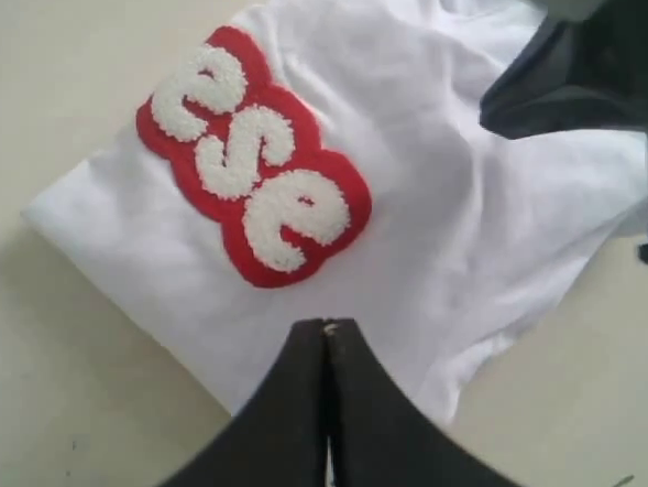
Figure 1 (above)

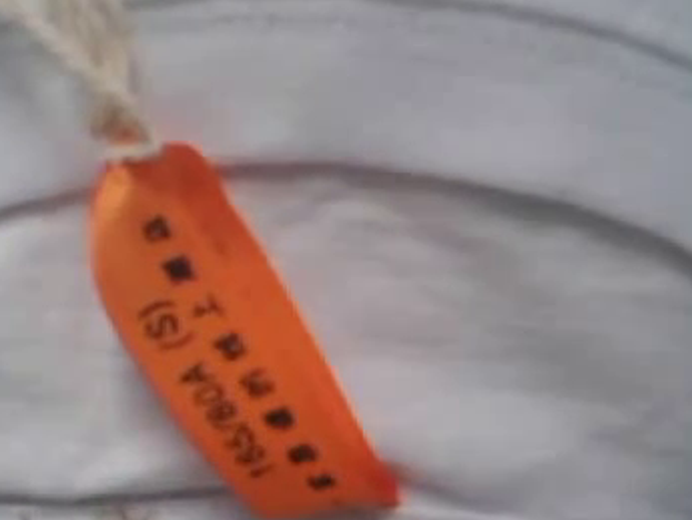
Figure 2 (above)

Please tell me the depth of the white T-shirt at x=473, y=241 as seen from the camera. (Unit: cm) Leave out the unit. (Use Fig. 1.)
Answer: 23.2
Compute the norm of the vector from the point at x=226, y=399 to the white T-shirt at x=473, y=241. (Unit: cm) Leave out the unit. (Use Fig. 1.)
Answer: 13.0
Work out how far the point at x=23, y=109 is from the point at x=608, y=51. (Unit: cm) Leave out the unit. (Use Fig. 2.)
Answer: 5.8
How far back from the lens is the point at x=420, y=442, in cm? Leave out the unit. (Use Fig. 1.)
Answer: 7.3
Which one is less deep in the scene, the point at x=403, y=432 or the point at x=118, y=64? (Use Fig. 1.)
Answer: point at x=403, y=432
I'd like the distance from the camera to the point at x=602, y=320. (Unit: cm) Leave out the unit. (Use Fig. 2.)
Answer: 11.0
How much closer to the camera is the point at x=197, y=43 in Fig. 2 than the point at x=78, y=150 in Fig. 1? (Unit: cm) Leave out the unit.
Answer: 18.5
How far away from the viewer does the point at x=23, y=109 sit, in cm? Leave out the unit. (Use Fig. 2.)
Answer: 9.7
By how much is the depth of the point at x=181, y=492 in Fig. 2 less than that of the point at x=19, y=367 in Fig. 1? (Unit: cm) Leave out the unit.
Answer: 14.9
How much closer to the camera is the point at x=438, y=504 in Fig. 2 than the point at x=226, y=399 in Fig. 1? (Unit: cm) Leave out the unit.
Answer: 13.0
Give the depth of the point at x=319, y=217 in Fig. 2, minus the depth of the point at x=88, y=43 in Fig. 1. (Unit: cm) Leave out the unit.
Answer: -18.4
